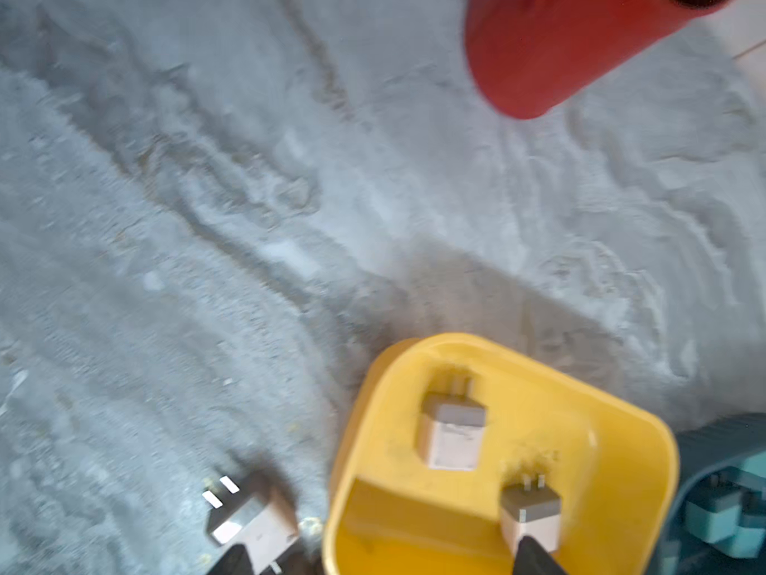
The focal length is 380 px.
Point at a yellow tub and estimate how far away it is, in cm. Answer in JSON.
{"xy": [416, 556], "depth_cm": 28.1}
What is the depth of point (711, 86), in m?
0.32
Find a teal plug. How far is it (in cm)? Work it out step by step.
Pixel: (713, 501)
Edge pixels: (697, 537), (730, 483)
Apparent size = √((730 - 697)² + (537 - 483)²) = 63 px
Real size ≈ 5.7 cm
Depth = focal length · real size / apparent size = 380 · 5.7 / 63 = 34.4 cm
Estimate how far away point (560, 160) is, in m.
0.29
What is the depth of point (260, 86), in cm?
22.5
